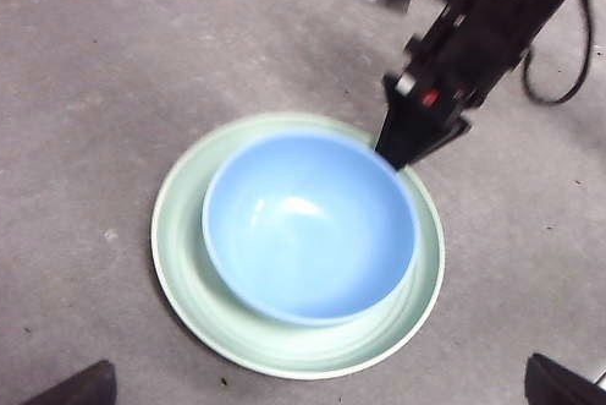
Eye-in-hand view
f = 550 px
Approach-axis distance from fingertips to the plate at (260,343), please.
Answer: Roughly 0.213 m
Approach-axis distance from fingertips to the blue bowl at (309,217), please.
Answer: Roughly 0.306 m
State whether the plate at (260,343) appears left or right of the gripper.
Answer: Left
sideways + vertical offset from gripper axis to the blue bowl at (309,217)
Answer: Left 0.012 m, down 0.064 m
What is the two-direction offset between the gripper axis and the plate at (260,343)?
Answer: Left 0.042 m, down 0.121 m
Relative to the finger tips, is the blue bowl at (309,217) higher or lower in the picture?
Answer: Higher
